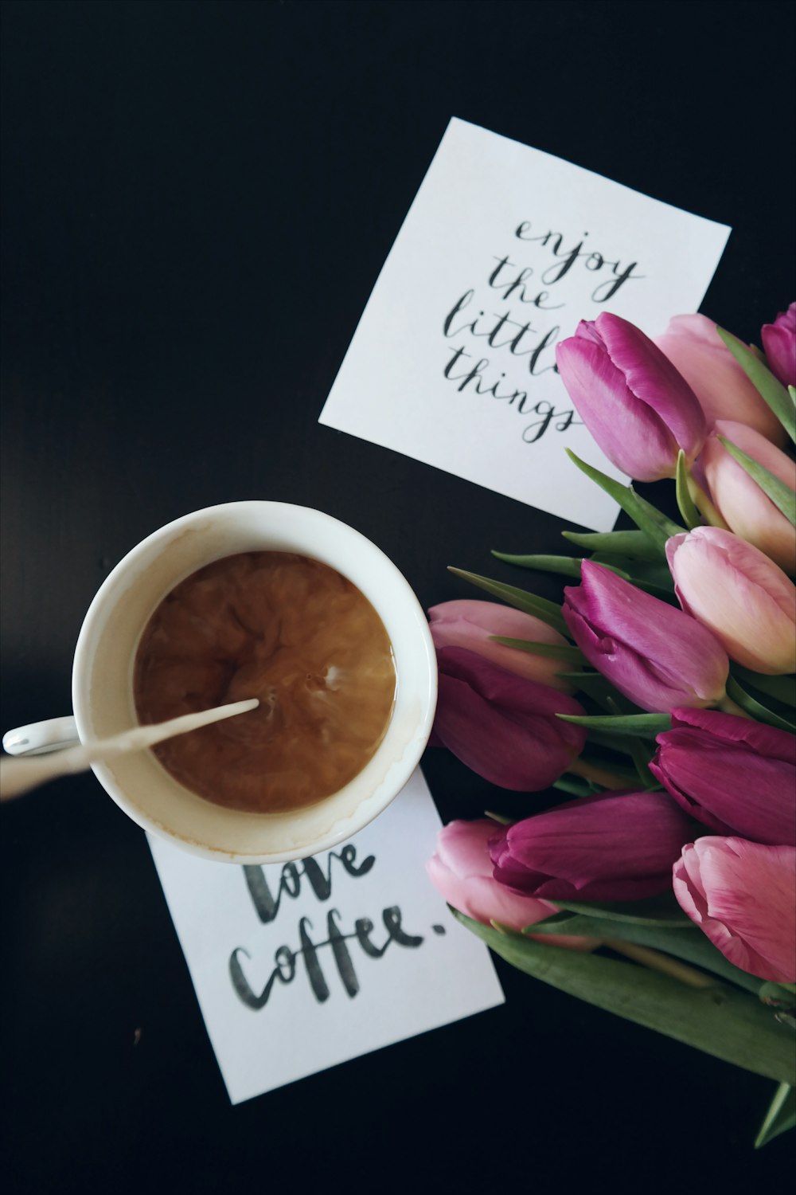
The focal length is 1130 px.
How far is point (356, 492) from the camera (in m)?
0.374
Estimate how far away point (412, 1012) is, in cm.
36.5
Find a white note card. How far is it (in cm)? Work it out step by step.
Pixel: (509, 315)
Edges: (416, 459), (602, 179)
Apparent size = sqrt((602 - 416)**2 + (459 - 179)**2) = 336 px
Real size ~ 11.3 cm
Distance from the camera = focal length * real size / apparent size = 1130 * 11.3 / 336 = 38.0 cm
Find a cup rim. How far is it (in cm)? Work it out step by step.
Pixel: (369, 801)
Edges: (129, 554), (376, 815)
Apparent size = sqrt((376 - 129)**2 + (815 - 554)**2) = 359 px
Real size ~ 9.2 cm
Distance from the camera = focal length * real size / apparent size = 1130 * 9.2 / 359 = 29.0 cm
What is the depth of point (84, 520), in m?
0.372
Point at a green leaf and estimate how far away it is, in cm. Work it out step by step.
Pixel: (654, 939)
Edges: (530, 925), (759, 980)
Apparent size = sqrt((759 - 530)**2 + (980 - 925)**2) = 236 px
Real size ~ 6.5 cm
Distance from the camera = focal length * real size / apparent size = 1130 * 6.5 / 236 = 31.1 cm
